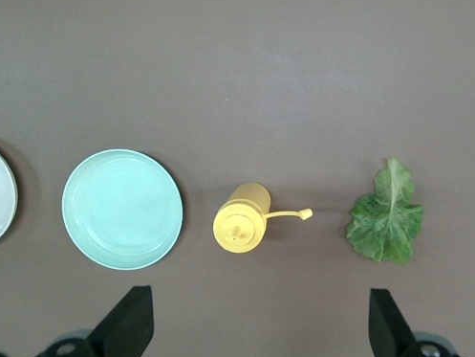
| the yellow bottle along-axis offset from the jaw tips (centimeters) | 27.3 |
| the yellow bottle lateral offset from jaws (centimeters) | left by 4.6 |
